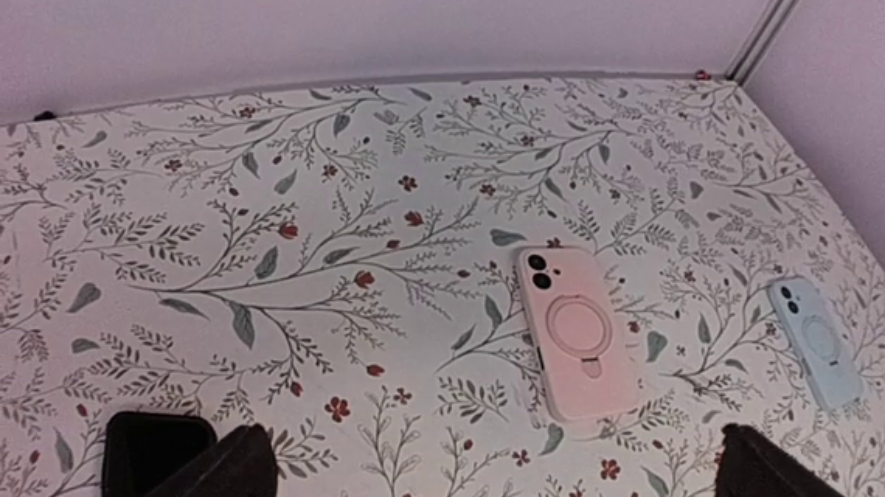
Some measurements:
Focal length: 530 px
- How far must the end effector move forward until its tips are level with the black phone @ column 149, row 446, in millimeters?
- 100 mm in the pointing direction.
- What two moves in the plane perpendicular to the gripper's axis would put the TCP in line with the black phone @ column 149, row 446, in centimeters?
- Move 21.2 cm left and 16.2 cm down.
